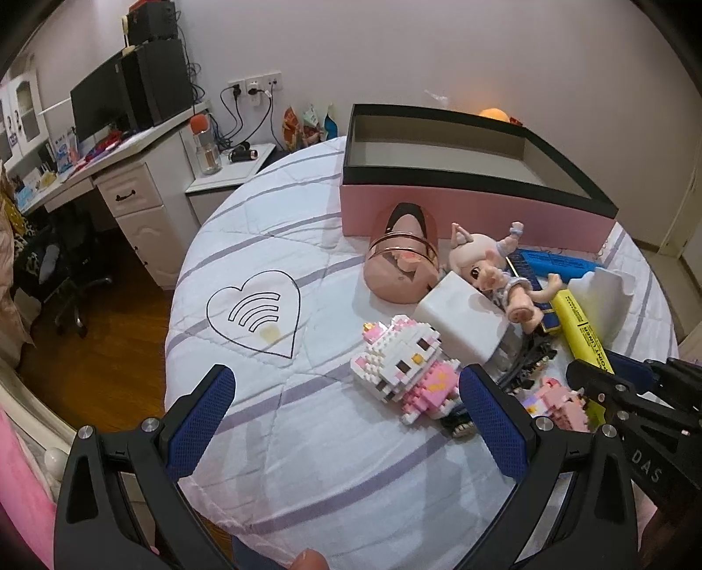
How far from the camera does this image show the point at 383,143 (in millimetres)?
344

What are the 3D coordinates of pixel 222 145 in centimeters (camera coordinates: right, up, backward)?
(-59.3, 69.5, -108.7)

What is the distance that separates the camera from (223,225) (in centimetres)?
23.1

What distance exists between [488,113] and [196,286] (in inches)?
46.90

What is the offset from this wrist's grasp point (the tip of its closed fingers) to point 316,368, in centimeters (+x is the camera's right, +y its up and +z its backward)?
(-1.5, -0.9, -1.1)

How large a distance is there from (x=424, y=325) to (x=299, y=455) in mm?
90

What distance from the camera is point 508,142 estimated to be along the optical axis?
0.326 meters

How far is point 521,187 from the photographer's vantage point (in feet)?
0.548

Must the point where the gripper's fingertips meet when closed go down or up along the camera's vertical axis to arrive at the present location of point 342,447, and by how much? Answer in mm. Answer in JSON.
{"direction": "down", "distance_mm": 41}

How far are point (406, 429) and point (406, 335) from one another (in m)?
0.048

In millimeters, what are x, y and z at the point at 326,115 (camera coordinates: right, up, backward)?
(-74, 722, -958)

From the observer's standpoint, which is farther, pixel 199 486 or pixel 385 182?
pixel 385 182

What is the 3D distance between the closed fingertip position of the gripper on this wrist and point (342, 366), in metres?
0.014

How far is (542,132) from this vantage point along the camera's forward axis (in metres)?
0.920

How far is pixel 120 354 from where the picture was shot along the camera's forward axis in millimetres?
915

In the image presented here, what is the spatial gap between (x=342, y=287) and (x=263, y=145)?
3.944 feet

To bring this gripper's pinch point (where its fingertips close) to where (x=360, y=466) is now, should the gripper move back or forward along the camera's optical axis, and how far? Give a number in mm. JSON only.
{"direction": "back", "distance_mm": 24}

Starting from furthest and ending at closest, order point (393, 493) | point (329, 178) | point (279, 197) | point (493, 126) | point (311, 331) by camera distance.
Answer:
point (493, 126)
point (329, 178)
point (279, 197)
point (311, 331)
point (393, 493)

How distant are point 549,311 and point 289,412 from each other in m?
0.176

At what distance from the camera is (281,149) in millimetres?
1117

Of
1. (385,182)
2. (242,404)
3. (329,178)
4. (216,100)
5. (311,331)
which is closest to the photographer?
(242,404)

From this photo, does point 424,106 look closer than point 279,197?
No

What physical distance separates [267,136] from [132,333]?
1.144 meters

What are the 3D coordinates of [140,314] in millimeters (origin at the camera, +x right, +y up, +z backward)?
(-1017, -129, -1061)

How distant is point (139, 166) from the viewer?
25.13 inches

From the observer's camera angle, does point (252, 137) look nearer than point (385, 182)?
No

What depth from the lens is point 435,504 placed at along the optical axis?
0.091m
